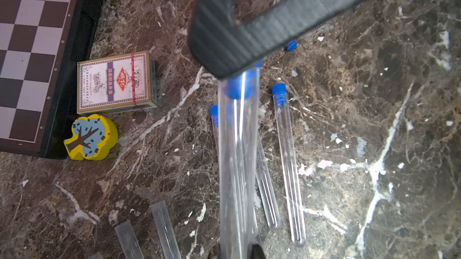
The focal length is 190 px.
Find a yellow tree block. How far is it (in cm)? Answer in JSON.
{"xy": [90, 143], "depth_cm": 21.9}
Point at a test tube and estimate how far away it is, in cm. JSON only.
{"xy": [279, 88], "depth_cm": 21.0}
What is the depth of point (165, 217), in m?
0.208
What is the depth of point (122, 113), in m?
0.236
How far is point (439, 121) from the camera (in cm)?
20.6
